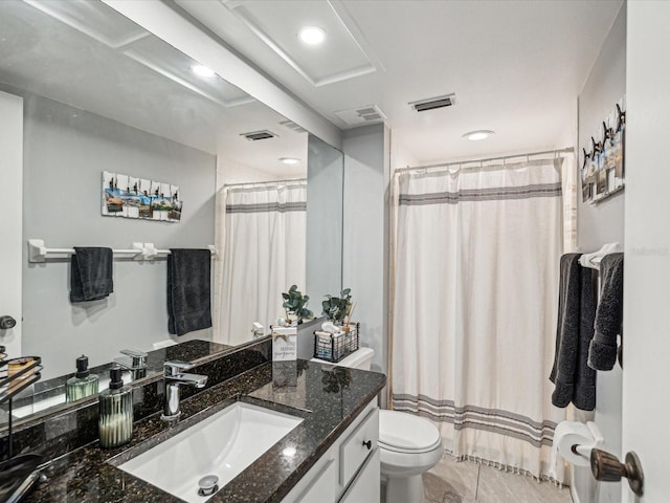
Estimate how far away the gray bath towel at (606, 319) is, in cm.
104.9
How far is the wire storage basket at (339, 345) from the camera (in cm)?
205.3
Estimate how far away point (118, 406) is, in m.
0.963
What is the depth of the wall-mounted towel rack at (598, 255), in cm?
129.2
